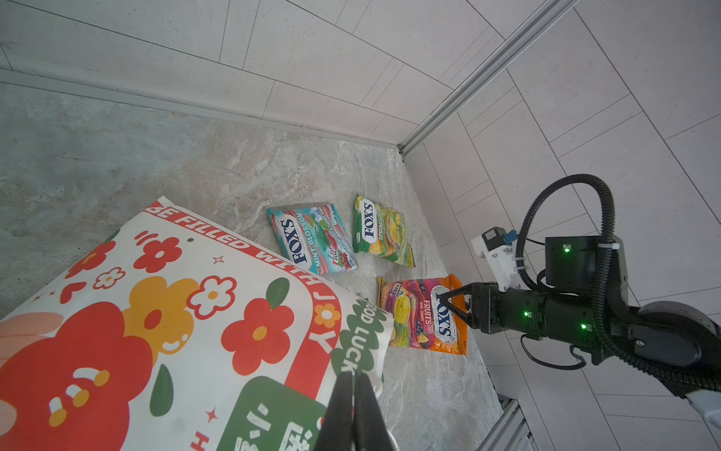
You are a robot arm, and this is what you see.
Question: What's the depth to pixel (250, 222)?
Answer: Approximately 41.9 centimetres.

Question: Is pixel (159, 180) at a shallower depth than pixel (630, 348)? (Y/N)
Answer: N

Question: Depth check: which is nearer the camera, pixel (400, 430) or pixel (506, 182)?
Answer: The closer one is pixel (400, 430).

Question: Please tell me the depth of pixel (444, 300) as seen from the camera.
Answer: The camera is 44.0 centimetres from pixel (444, 300).

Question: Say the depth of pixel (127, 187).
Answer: 33.9 centimetres, roughly.

